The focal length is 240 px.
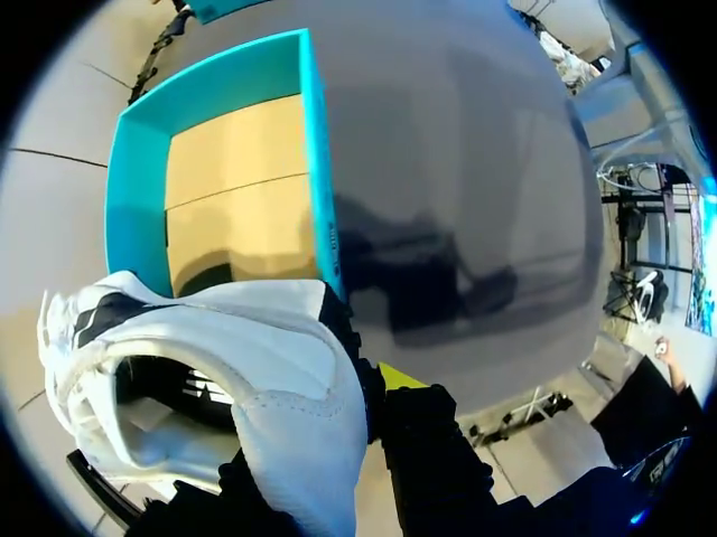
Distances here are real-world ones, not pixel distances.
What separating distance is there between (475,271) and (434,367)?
0.168 metres

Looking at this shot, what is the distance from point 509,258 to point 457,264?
10.1 centimetres

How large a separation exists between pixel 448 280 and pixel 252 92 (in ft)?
1.346

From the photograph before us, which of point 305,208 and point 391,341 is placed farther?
point 391,341

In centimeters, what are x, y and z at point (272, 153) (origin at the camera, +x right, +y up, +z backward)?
(-12.1, 17.3, -29.5)

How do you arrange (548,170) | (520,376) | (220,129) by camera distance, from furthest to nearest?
(520,376) > (548,170) > (220,129)

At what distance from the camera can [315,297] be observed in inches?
4.67

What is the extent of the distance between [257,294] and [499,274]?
35.9cm

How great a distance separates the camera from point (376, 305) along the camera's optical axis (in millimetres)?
334

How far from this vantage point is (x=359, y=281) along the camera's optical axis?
1.079 ft

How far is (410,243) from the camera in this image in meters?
0.324

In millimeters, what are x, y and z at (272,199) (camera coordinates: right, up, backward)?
(-117, 104, -305)

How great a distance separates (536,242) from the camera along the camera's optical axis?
0.330 m

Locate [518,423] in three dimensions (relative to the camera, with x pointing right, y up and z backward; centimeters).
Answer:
(128.4, -119.1, -127.1)

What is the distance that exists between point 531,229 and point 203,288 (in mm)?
555

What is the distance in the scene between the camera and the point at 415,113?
0.976ft

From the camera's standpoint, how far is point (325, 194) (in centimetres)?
22.2

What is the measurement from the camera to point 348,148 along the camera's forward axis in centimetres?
30.3

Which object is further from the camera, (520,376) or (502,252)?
(520,376)

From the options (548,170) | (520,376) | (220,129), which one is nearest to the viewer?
(220,129)

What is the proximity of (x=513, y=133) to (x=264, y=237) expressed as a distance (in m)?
0.460

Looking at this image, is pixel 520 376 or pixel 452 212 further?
pixel 520 376

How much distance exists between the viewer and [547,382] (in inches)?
14.77
